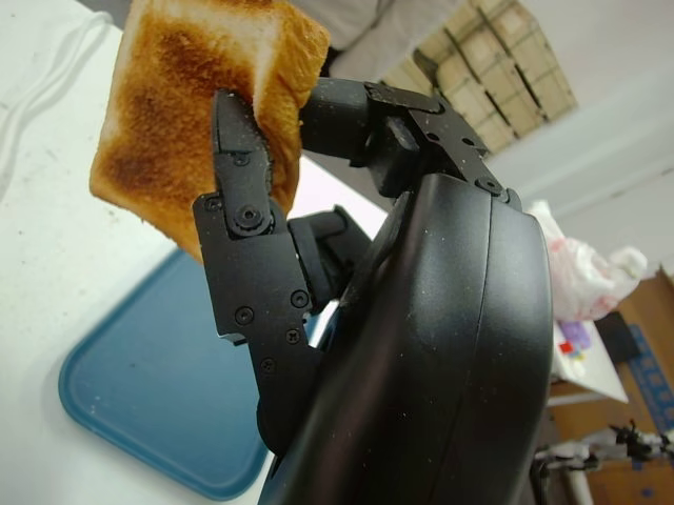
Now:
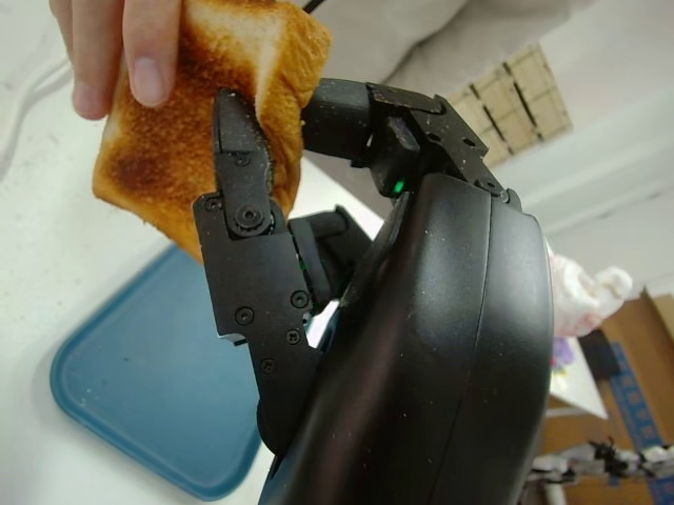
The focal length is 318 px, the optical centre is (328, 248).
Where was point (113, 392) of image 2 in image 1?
[121, 399]
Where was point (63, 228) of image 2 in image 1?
[65, 241]
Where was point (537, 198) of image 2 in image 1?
[545, 181]
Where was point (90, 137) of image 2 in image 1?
[86, 149]
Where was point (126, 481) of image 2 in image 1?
[139, 484]
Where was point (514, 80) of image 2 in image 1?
[515, 62]
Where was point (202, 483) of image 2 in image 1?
[214, 484]
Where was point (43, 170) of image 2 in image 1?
[42, 185]
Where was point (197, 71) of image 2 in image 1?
moved
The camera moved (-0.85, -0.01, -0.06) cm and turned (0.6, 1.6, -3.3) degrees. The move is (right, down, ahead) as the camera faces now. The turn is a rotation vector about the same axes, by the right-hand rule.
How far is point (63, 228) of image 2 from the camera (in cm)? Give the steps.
Same point in image 1: (65, 241)
Lens distortion: small
With the camera's turn undone = (65, 241) rotated by (-0.6, -1.6, 3.3) degrees = (51, 228)
Shift in x = 51 - 63 = -12 px
Pixels from centre = 51 - 328 = -277 px
Depth = (focal length * move right - pixels from centre * move ahead) / shift = (318 * (-0.85) - (-277) * (-0.06)) / (-12) = (-270.3 - 16.62) / (-12) = -286.92 / (-12) = 23.9 cm
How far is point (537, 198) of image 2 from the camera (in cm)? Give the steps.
Same point in image 1: (545, 181)
Lens distortion: small
With the camera's turn undone = (545, 181) rotated by (-0.6, -1.6, 3.3) degrees = (535, 198)
Shift in x = 535 - 537 = -2 px, too small to triangulate
Depth by eye ~ 310.5 cm
